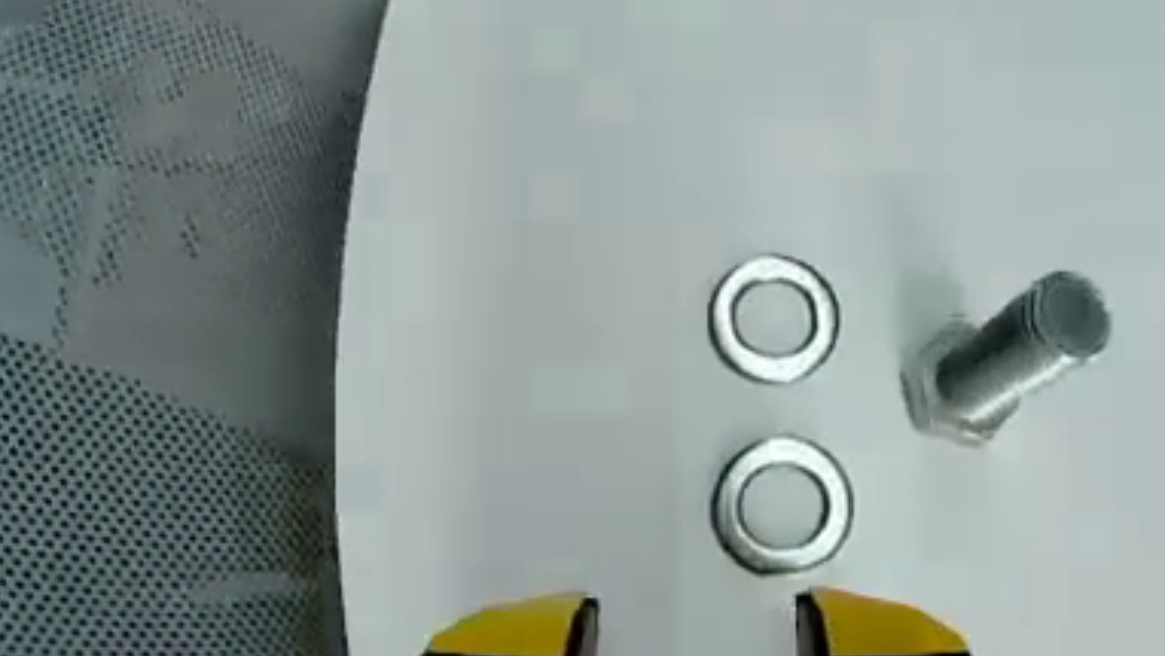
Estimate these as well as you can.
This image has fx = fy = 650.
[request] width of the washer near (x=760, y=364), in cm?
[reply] 3.5
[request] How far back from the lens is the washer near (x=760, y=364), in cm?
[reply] 17.3
